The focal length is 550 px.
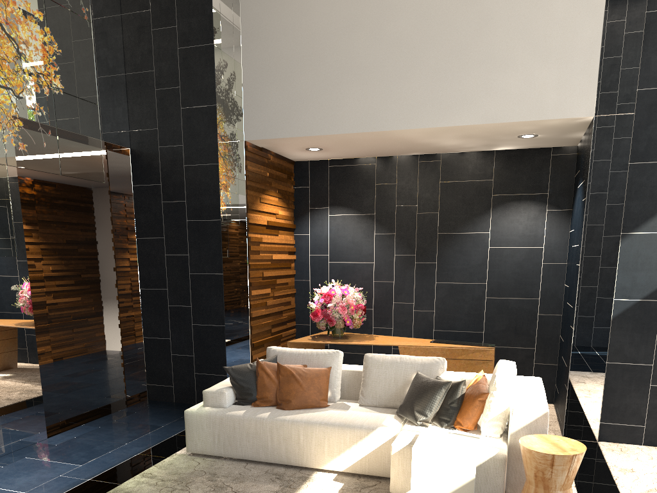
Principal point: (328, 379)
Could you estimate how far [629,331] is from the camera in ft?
15.8

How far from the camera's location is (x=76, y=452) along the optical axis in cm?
481

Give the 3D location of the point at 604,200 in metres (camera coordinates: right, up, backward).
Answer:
(2.33, 1.51, -4.68)

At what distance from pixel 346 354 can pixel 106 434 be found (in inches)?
120

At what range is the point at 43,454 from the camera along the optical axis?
4747mm

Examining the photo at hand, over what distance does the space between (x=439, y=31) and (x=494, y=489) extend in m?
3.93

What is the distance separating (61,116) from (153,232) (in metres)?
2.21

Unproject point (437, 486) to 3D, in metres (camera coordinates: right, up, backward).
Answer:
(0.70, -0.68, -3.54)

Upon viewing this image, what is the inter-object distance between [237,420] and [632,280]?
3550 millimetres

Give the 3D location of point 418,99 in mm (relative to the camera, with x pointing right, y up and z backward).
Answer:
(811, 2520, -4977)

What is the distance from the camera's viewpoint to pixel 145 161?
595 centimetres

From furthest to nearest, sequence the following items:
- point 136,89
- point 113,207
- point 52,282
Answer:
point 52,282 → point 113,207 → point 136,89

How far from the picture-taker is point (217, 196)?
18.9 ft

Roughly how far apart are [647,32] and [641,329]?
235cm

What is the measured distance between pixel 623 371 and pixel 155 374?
193 inches

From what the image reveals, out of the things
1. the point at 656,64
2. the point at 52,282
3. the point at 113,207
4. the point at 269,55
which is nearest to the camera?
the point at 656,64

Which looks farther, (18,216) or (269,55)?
(269,55)

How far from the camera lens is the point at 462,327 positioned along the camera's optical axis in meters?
6.53

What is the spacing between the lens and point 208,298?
605 centimetres

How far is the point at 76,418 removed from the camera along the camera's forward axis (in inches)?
228

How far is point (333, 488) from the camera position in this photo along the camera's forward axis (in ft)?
13.3

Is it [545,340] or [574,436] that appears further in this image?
[545,340]

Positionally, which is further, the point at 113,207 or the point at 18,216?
the point at 113,207
